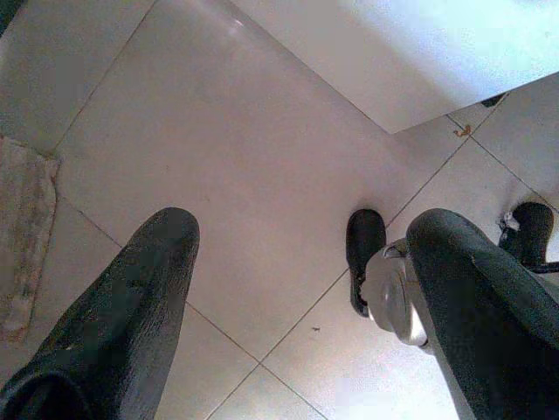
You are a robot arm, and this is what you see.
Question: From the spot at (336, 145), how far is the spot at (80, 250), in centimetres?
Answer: 50.1 cm

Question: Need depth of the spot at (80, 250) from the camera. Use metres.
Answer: 0.652 m

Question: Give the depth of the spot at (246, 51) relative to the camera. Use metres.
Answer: 0.611 m

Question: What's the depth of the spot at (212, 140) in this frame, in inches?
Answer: 24.7 in

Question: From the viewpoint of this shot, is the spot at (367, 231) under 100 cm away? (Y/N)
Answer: Y

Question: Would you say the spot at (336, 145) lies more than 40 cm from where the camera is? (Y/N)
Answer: Y

